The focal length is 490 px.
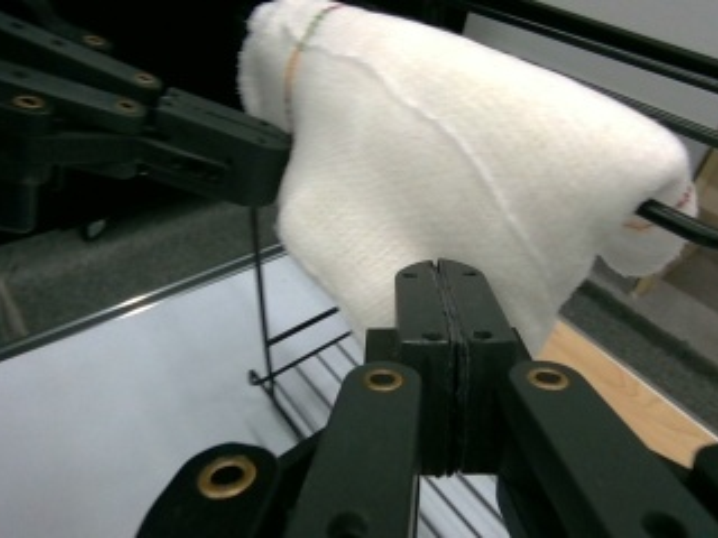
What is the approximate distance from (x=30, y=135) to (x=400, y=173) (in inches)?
3.47

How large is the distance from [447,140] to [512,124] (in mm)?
17

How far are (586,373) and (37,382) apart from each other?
0.438m

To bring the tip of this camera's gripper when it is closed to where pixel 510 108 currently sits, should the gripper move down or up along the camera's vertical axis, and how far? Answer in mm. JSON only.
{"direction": "up", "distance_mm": 46}

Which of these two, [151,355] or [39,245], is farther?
[39,245]

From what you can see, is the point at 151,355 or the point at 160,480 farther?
the point at 151,355

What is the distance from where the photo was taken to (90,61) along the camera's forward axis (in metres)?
0.143

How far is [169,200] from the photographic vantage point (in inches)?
64.38

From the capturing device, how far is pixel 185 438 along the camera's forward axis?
13.44 inches

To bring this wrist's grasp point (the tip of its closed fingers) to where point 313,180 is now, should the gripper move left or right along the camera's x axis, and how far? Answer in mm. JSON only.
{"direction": "left", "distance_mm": 31}

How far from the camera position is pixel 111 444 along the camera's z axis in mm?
335

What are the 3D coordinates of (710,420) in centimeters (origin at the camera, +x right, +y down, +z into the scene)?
(81.7, 35.3, 107.1)

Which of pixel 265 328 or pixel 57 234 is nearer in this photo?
pixel 265 328

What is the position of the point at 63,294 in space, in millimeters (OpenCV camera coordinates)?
(-765, 67, 1322)

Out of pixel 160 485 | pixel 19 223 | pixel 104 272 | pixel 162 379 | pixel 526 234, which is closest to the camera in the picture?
pixel 526 234

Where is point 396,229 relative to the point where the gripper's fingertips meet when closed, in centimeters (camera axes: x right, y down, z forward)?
(-0.6, -1.8, 2.5)

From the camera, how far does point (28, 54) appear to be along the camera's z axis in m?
0.141

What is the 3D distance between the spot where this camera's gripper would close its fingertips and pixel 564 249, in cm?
3.7

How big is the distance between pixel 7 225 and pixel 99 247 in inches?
57.71

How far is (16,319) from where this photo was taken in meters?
1.255

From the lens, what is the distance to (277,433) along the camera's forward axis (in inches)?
13.58

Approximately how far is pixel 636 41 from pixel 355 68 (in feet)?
3.121

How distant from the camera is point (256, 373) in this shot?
37.9cm

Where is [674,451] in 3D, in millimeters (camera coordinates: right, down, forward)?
(247, 143, 363)

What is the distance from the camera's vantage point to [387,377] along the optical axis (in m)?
0.068

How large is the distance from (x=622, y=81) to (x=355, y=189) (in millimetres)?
1326

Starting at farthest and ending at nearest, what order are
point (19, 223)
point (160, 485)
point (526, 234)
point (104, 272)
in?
point (104, 272) → point (160, 485) → point (19, 223) → point (526, 234)
